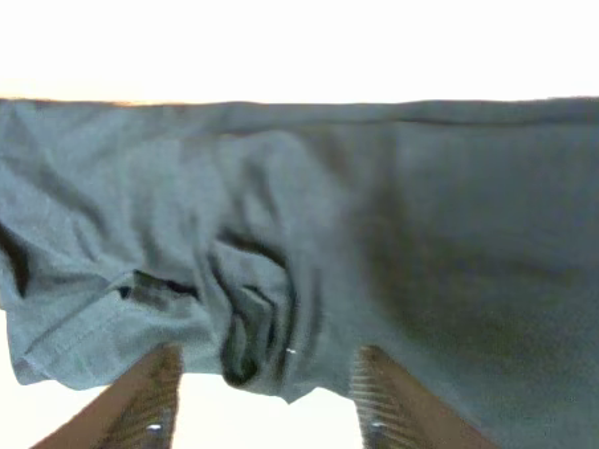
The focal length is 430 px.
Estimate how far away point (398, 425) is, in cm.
6.6
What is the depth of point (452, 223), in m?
0.207
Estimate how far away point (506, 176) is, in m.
0.194
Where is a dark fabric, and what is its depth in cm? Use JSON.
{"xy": [459, 232], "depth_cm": 20.7}
